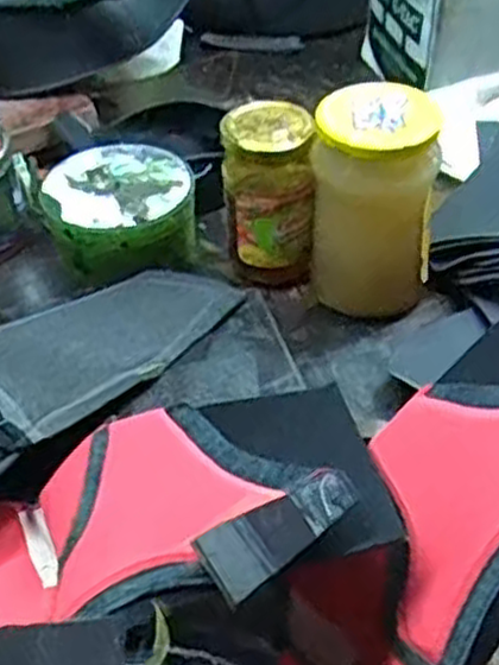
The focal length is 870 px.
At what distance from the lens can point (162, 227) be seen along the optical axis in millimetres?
582

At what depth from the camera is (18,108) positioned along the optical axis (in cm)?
72.1

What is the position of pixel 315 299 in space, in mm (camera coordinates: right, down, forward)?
(45, -21, 597)

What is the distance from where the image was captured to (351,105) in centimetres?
51.9

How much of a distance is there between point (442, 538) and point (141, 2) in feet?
1.642

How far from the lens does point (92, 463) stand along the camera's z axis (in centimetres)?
39.2

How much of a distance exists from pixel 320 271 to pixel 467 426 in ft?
0.803

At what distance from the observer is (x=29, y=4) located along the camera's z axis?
26.50 inches

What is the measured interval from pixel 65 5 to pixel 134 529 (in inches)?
18.20

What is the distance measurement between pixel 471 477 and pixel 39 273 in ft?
1.316

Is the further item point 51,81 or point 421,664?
point 51,81

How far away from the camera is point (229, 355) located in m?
0.510

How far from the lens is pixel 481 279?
0.570m

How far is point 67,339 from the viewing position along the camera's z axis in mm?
503

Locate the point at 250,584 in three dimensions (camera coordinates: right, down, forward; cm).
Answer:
(0.0, 9.9, 33.0)

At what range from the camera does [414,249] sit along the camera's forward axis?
55.4 cm

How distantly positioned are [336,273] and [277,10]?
0.397 metres

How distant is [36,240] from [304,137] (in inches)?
9.17

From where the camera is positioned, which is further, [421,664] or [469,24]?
[469,24]

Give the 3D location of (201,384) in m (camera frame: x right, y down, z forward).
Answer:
(-0.027, 0.030, 0.488)
